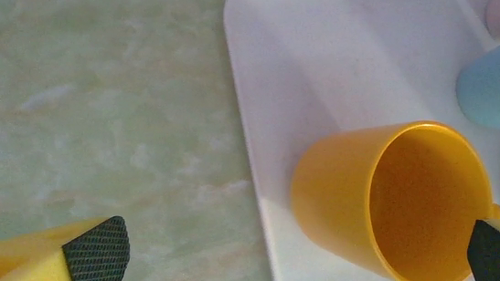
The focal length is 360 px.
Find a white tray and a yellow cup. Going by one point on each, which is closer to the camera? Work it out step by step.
White tray: at (335, 52), depth ≈ 27.9 cm
Yellow cup: at (393, 197), depth ≈ 25.0 cm
Comparison: 25.0 < 27.9
Closer to the camera: yellow cup
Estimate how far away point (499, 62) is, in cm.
27.9
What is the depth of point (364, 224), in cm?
16.0
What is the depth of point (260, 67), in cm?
25.3
